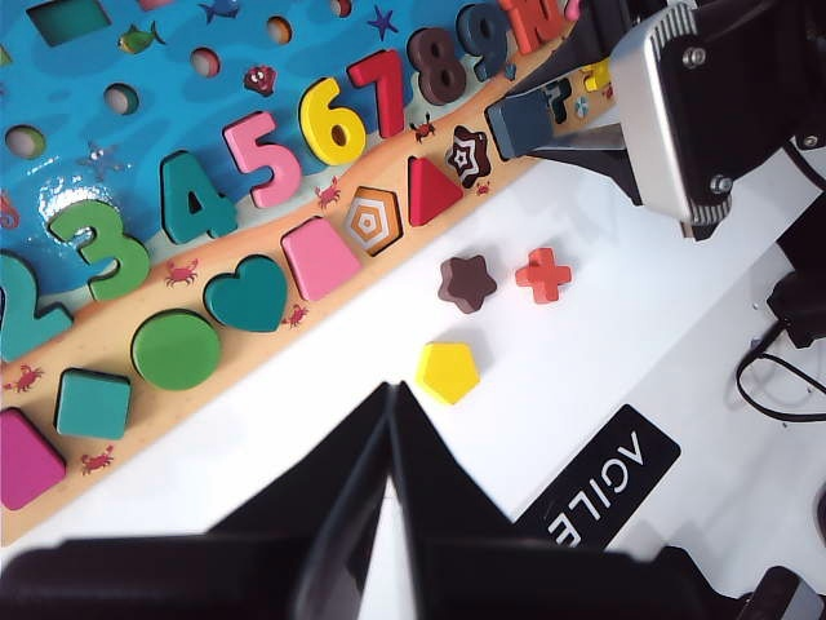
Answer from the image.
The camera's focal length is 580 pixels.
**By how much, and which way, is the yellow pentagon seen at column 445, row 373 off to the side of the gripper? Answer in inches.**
right 0.5

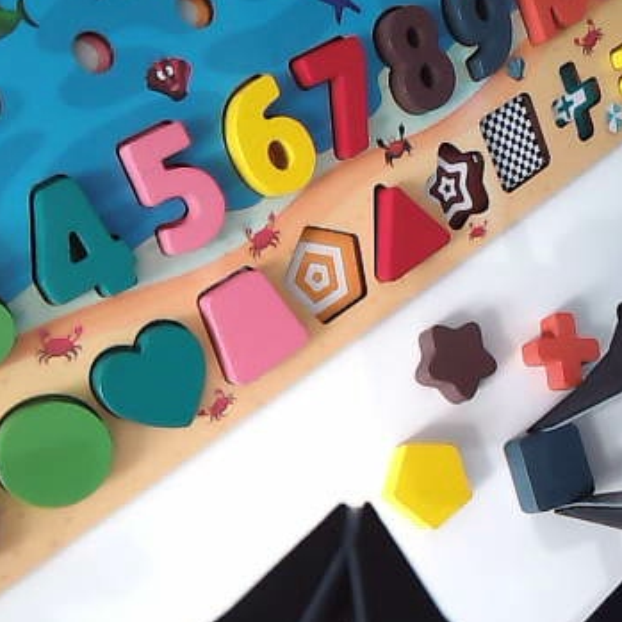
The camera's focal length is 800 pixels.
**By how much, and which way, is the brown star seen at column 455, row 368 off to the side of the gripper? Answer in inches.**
right 0.9

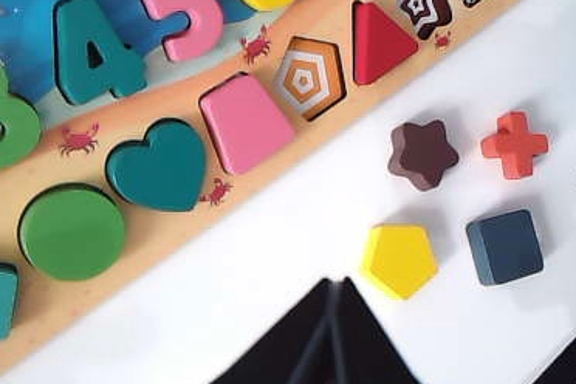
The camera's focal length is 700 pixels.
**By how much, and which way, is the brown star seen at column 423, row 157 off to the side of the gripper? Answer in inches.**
right 0.9

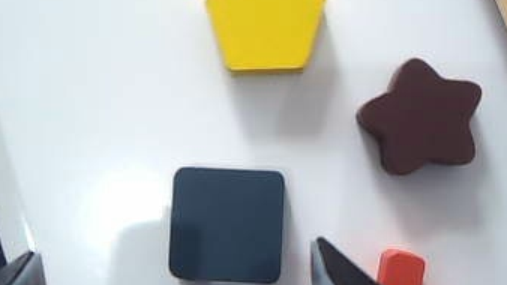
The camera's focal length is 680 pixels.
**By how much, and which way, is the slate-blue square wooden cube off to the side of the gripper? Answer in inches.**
right 0.5

